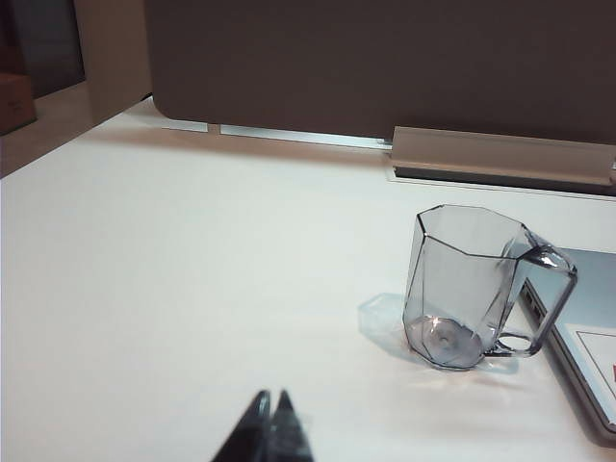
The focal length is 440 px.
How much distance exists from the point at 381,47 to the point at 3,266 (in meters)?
0.571

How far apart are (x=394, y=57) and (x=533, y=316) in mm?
464

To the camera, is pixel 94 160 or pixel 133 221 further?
pixel 94 160

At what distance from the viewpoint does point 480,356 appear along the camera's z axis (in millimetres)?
317

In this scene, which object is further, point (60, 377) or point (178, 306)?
point (178, 306)

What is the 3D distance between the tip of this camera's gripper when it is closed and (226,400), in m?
0.206

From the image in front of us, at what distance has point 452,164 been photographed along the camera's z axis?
72.8 centimetres

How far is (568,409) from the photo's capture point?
0.975 ft

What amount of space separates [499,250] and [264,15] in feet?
1.763

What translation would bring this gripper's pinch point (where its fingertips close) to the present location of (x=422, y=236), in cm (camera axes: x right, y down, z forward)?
(8.0, -3.5, 19.6)

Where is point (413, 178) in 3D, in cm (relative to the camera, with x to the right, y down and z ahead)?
(14.7, -8.1, 66.0)

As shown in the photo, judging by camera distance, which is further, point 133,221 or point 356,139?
point 356,139

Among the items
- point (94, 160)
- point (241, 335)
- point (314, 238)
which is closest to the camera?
point (241, 335)

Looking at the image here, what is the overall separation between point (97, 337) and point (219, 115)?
516 millimetres

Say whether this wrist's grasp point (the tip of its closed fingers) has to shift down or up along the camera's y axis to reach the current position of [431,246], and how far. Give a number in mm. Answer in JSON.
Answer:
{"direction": "up", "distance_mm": 28}

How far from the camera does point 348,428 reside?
271mm

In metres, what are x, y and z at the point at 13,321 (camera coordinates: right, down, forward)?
(-0.228, 0.068, 0.331)

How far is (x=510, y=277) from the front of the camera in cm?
27.2

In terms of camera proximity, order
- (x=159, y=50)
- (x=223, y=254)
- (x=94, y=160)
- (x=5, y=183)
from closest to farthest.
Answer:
(x=223, y=254)
(x=5, y=183)
(x=94, y=160)
(x=159, y=50)

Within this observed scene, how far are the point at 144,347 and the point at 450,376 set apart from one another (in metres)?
0.222

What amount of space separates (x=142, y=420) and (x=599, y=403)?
285 mm

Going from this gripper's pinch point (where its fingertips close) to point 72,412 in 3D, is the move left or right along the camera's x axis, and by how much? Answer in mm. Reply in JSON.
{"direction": "left", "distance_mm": 139}

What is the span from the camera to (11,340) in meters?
0.315

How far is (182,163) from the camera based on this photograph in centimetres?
64.4

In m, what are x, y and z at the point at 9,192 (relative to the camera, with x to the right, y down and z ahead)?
(-0.363, -0.048, 0.518)

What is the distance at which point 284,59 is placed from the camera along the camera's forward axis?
699 millimetres

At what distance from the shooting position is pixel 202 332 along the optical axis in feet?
1.100
